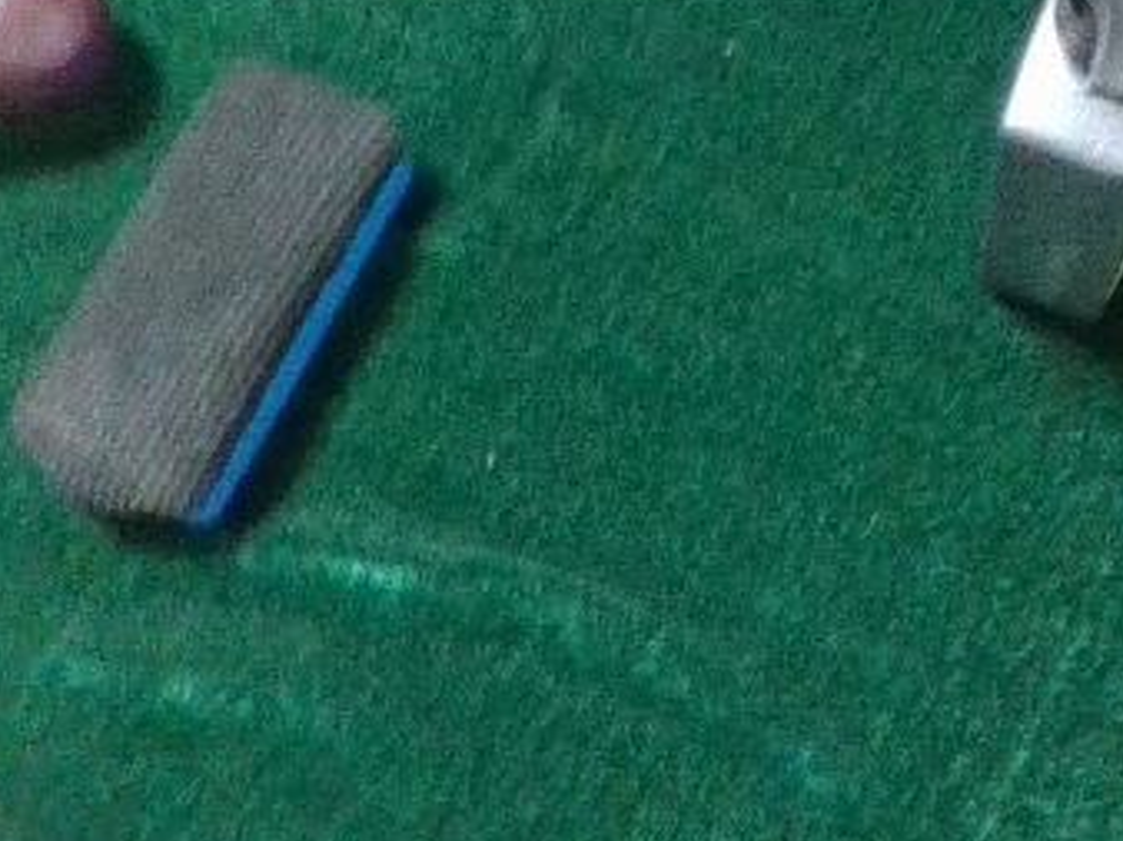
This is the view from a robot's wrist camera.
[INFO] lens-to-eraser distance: 49.7 centimetres
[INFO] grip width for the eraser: 5.9 centimetres
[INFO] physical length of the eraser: 12.1 centimetres
